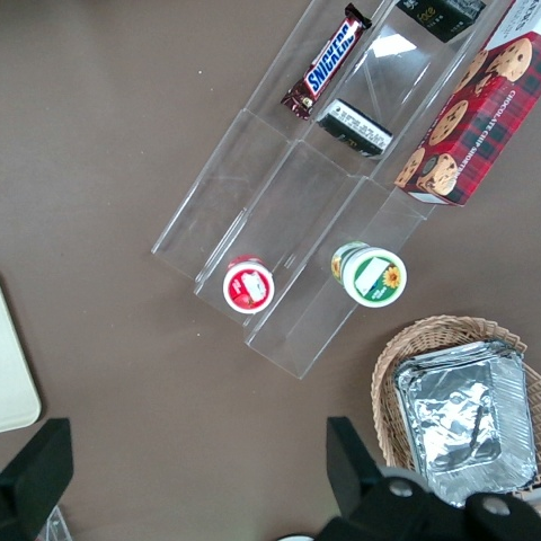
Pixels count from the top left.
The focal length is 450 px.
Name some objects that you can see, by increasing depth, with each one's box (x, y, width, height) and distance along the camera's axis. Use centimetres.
1. white green round container: [331, 241, 76, 67]; 39.5 cm
2. red white round container: [223, 255, 52, 59]; 42.3 cm
3. chocolate candy bar: [317, 99, 75, 58]; 45.2 cm
4. chocolate candy bar: [281, 3, 90, 116]; 49.6 cm
5. clear plastic organizer tray: [152, 0, 357, 378]; 60.6 cm

